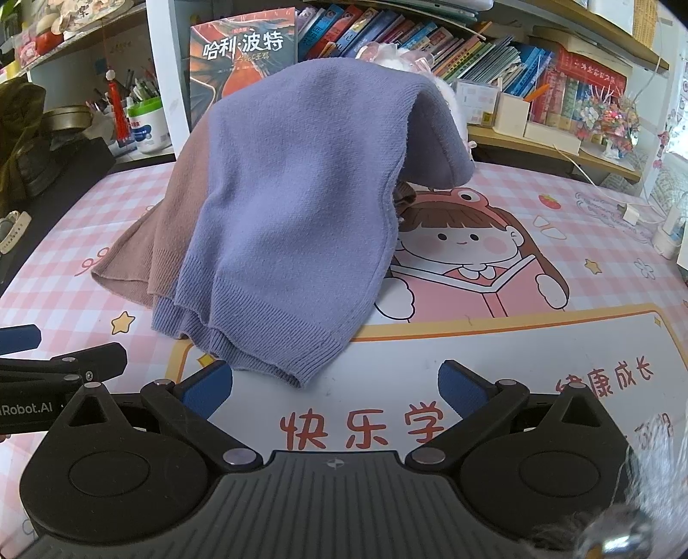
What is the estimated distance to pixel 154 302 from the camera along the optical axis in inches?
9.15

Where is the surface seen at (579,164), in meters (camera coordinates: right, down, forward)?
(0.458, -0.226, 0.433)

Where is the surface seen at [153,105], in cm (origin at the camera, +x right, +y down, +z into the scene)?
(-32.5, -32.7, 44.8)

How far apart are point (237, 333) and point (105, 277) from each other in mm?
169

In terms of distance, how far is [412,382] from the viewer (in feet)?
0.646

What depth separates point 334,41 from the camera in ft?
1.317

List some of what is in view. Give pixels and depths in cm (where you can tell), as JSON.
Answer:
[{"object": "white charger", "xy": [634, 212]}, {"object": "white plush toy", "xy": [404, 58], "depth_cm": 30.8}]

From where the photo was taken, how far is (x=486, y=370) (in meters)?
0.199

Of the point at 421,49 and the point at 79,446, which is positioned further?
the point at 421,49

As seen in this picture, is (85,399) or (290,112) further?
(290,112)

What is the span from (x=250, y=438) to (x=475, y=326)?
0.583 feet

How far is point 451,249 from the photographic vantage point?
0.291 metres

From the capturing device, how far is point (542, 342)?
213 millimetres

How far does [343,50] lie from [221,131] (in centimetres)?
33.3

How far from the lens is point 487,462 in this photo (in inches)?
1.96

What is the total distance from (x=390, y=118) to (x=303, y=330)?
0.144m

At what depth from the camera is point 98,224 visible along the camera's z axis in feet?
1.132
